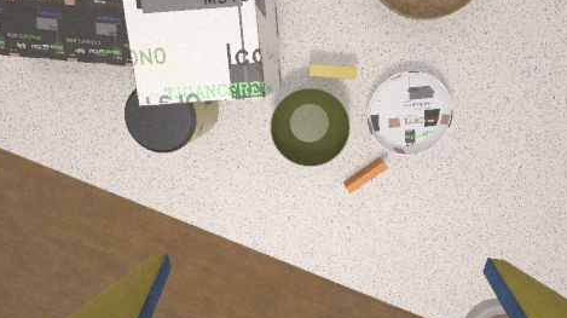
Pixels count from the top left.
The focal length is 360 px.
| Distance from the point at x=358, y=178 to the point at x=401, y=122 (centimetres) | 9.1 |
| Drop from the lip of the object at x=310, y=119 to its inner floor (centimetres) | 4.4 |
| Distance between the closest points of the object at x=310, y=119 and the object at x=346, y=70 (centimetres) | 1.4 |
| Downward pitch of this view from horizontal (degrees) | 76 |
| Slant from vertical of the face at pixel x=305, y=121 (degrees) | 90 |
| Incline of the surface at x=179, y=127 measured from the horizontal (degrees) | 0 |
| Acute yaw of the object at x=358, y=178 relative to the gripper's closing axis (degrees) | 37 |
